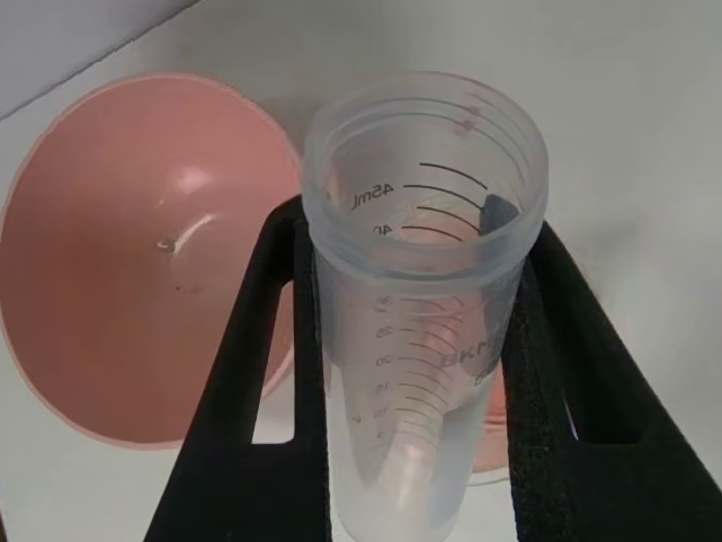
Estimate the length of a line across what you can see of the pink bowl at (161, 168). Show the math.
True size ≈ 14.7 cm
Opposite edges: (52, 409), (205, 79)
Size in pixels = √((205 − 52)² + (409 − 79)²) = 364 px
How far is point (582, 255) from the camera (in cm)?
30.8
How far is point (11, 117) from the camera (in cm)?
40.9
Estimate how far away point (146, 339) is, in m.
0.34
